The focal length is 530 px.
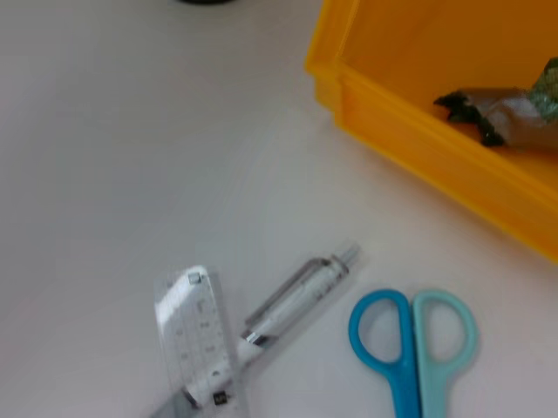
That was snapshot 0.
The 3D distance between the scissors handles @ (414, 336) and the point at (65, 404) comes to 5.9 inches.
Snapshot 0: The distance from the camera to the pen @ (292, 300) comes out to 8.9 inches.
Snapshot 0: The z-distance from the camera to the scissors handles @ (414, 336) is 8.9 inches.
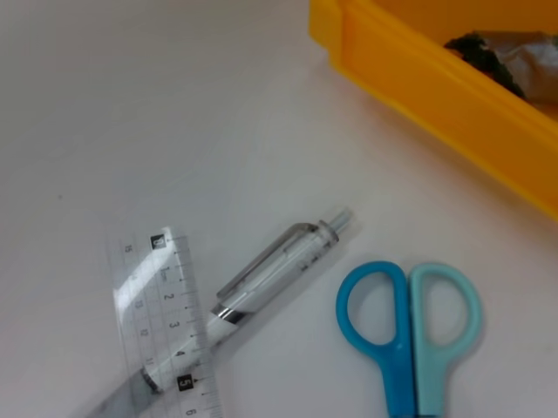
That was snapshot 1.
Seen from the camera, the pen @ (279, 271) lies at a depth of 7.7 inches.
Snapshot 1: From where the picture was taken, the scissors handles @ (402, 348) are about 7.5 inches away.
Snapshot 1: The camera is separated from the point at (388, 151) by 8.5 inches.
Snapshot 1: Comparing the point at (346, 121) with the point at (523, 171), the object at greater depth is the point at (346, 121).
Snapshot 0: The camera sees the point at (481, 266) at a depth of 9.2 inches.
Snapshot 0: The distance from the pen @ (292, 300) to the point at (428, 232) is 2.8 inches.
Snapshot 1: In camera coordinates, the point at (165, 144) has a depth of 8.5 inches.
